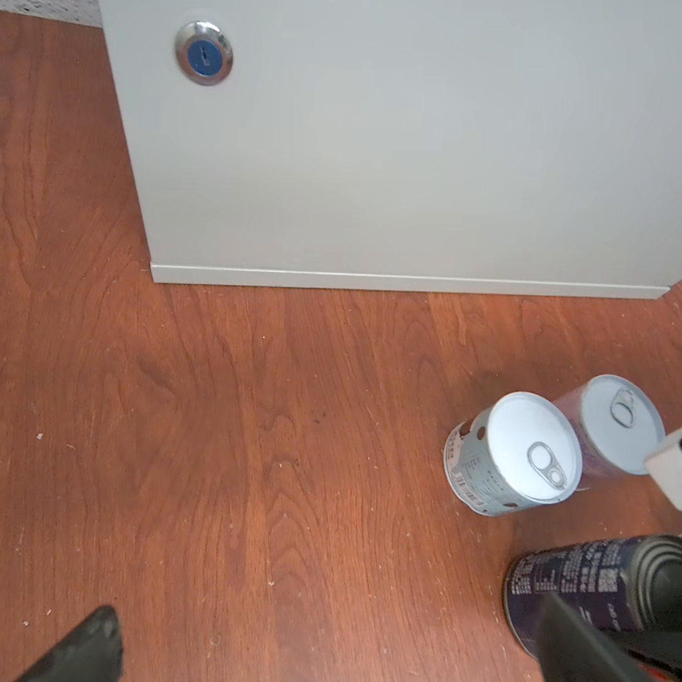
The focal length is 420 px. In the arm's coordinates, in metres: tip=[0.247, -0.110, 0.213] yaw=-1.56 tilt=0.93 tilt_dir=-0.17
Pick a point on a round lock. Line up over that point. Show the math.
Round lock: pixel (201, 45)
Where the gripper would land: (253, 607)
Gap right in the picture ~ -0.053 m
Gap up in the picture ~ 0.220 m
Picture right, in the arm's axes = (cos(yaw), sin(yaw)) = (cos(-1.56), sin(-1.56)) = (0.011, -1.000)
Picture up, in the arm's axes = (-sin(yaw), cos(yaw)) = (1.000, 0.011)
Move = gap right * picture right + gap up * picture up = -0.053 * (0.011, -1.000) + 0.220 * (1.000, 0.011) = (0.219, 0.055) m
New position = tip + move = (0.247, -0.110) + (0.219, 0.055) = (0.466, -0.055) m
Length of the move = sqrt(0.219**2 + 0.055**2) = 0.226 m
Lined up to begin with (within 0.02 m)? 0.226 >= 0.02, so no
